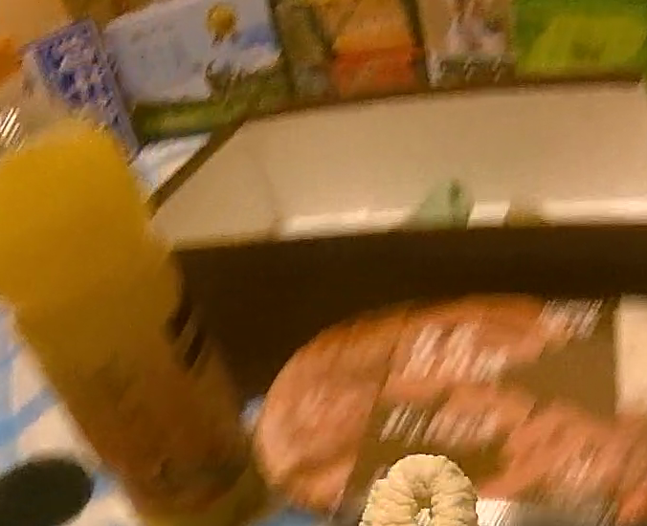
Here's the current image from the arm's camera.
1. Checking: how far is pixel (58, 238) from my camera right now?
about 29.1 cm
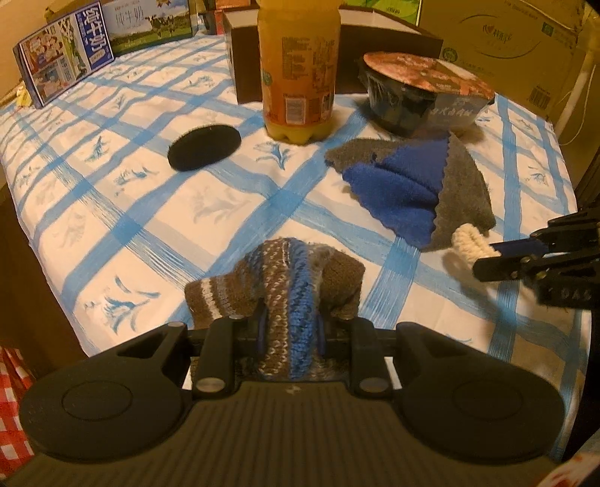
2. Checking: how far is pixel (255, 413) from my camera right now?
about 5.1 cm
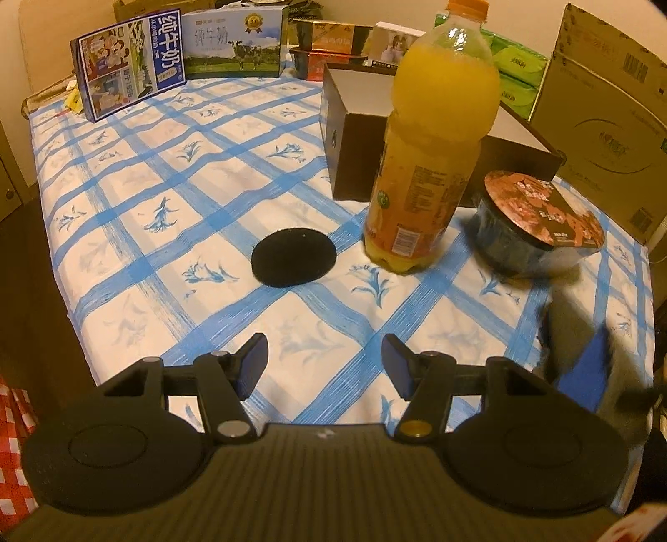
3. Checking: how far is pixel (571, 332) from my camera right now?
about 26.3 cm
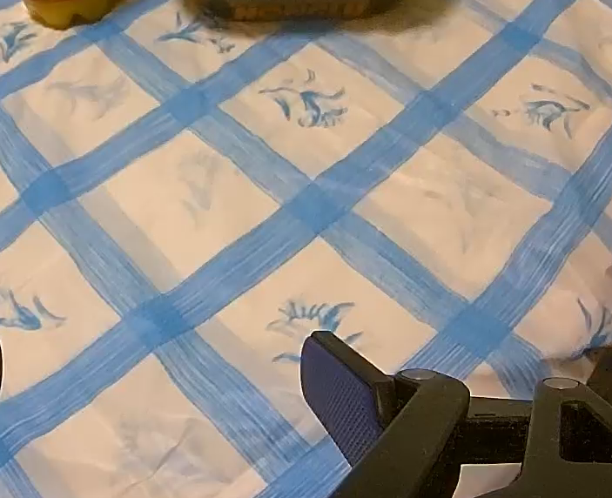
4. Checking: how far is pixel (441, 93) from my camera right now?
about 42.2 cm
